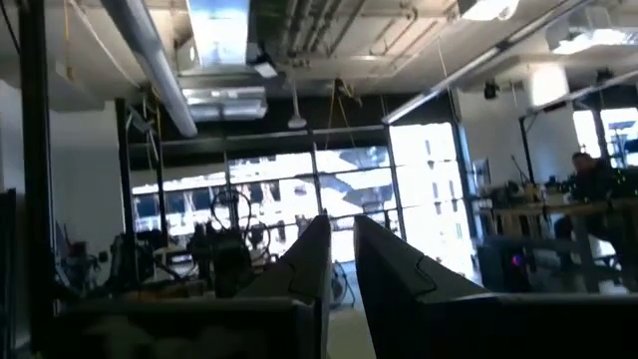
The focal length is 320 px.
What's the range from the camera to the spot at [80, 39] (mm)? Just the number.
2784
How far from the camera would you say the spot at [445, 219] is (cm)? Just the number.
435.4
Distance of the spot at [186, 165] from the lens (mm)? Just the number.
3997
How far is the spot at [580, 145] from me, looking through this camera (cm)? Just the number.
398.2
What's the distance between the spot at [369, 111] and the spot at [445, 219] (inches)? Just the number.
71.3
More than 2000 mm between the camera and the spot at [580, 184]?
yes
